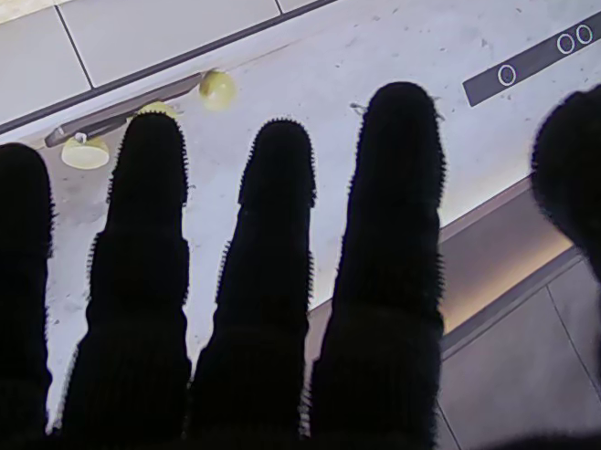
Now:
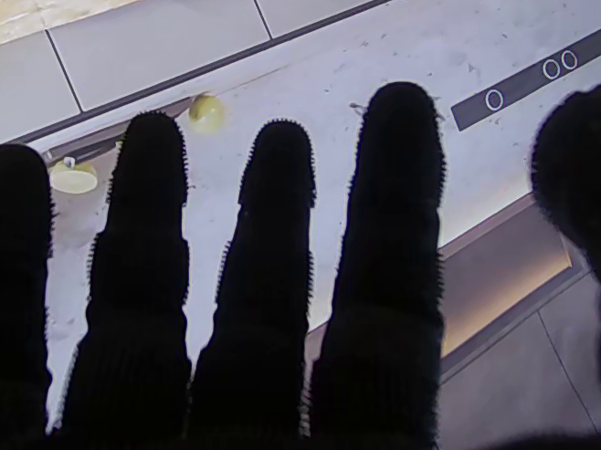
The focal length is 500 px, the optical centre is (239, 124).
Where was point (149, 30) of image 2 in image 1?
[158, 5]
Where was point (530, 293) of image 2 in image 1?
[538, 268]
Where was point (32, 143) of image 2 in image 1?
[42, 122]
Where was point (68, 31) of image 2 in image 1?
[78, 6]
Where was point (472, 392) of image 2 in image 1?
[479, 364]
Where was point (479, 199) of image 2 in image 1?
[489, 174]
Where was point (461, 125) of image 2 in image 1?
[473, 101]
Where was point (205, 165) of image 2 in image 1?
[214, 141]
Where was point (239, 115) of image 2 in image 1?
[249, 91]
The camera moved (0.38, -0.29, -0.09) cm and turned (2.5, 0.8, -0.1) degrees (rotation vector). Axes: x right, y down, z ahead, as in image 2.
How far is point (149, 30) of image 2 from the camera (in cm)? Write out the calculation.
Same point in image 1: (158, 5)
Lens distortion: small
Corrected for the turn = (158, 5) rotated by (-2.5, -0.8, 0.1) degrees = (152, 27)
Parallax in x = 152 - 149 = 3 px, too small to triangulate
Depth ~ 53.7 cm
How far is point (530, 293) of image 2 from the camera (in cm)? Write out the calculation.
Same point in image 1: (538, 268)
Lens distortion: small
Corrected for the turn = (538, 268) rotated by (-2.5, -0.8, 0.1) degrees = (532, 291)
Parallax in x = 532 - 530 = 2 px, too small to triangulate
Depth ~ 70.8 cm
